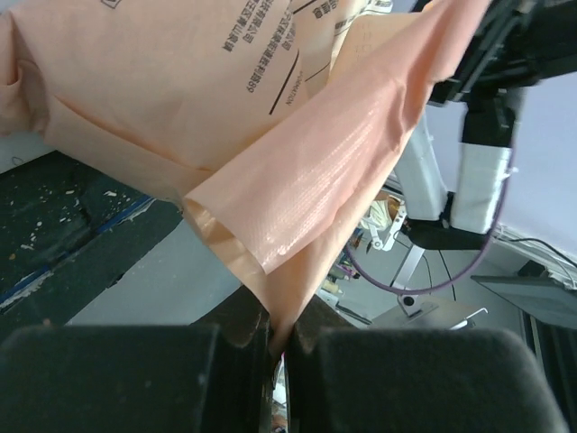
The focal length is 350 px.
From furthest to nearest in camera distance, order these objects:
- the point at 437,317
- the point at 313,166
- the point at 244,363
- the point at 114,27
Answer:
the point at 437,317 → the point at 114,27 → the point at 313,166 → the point at 244,363

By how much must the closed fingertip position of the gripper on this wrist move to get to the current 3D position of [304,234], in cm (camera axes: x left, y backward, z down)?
(-0.7, 6.4, -1.4)

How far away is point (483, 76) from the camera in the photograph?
0.366 metres

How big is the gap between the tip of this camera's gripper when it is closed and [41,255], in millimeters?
133

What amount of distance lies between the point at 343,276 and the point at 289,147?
3192mm

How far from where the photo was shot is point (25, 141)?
0.147m

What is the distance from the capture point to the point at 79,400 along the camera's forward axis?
3.0 cm

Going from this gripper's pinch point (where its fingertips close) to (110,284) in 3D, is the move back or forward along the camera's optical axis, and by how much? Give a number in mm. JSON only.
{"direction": "forward", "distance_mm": 110}

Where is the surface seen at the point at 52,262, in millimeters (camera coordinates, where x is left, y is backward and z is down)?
(129, -197, 24)

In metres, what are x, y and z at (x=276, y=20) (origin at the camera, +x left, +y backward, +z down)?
(0.002, -0.121, -0.069)

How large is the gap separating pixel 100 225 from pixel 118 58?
13.8cm

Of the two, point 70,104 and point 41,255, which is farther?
point 41,255

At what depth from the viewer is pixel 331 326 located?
0.258 ft

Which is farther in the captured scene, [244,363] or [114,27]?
[114,27]

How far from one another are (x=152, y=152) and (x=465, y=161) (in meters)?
0.459

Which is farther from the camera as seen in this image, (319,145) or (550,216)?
(550,216)

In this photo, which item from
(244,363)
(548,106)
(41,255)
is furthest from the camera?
(548,106)

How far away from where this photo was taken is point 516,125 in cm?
39.6

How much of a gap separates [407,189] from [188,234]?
37.4 centimetres

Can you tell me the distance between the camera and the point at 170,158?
0.423ft

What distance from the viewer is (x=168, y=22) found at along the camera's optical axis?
0.361 ft

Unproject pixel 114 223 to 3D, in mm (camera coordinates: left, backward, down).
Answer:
(110, -232, 2)

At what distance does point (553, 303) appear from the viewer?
751 mm

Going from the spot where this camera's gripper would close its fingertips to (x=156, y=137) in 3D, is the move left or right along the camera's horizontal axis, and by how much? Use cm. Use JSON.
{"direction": "left", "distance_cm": 4.3}

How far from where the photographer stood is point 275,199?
0.080m

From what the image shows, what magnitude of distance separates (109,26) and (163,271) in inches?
10.32
